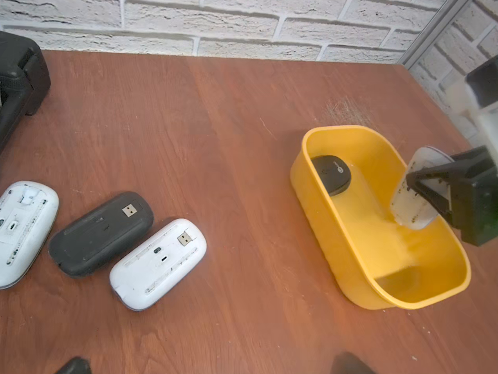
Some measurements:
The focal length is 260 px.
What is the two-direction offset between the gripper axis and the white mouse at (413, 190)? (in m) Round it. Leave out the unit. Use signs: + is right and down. 0.25, 0.04
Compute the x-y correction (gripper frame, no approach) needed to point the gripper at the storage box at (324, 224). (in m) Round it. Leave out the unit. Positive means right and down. 0.14, 0.08
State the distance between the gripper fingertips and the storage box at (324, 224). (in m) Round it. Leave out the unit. 0.28
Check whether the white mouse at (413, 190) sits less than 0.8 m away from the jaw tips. yep
